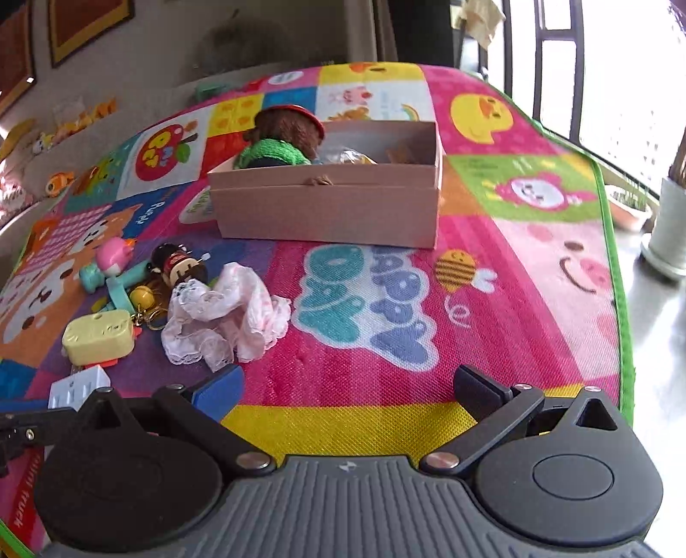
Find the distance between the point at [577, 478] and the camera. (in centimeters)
About 4.0 centimeters from the camera.
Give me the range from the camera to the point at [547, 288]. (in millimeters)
Looks like 205 millimeters.
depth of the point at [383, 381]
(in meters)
0.160 meters or so.
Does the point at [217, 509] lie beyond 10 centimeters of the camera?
nope
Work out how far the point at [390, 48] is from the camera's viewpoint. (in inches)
31.5 inches or so.
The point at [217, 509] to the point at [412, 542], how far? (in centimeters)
The distance is about 3.1 centimeters.
